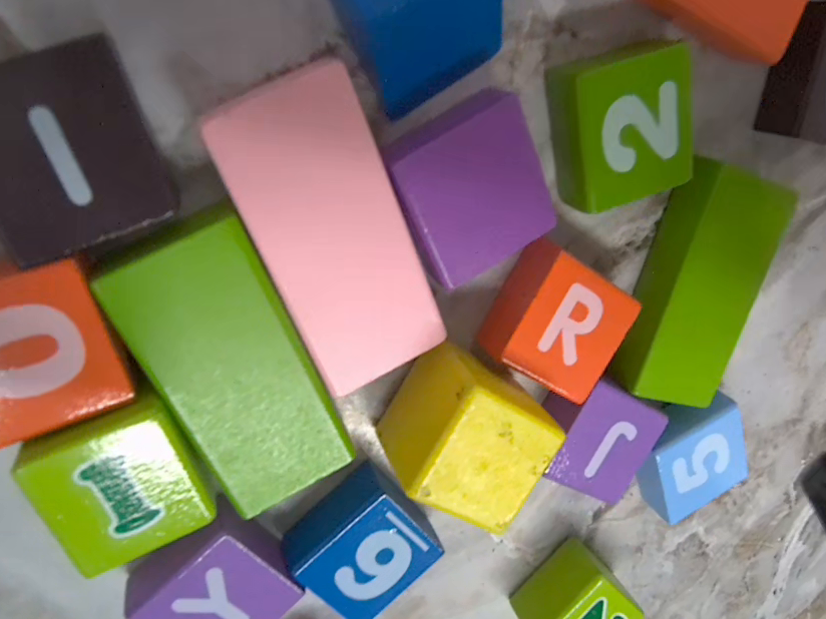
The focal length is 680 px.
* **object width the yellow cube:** 4 cm.
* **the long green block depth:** 18 cm.
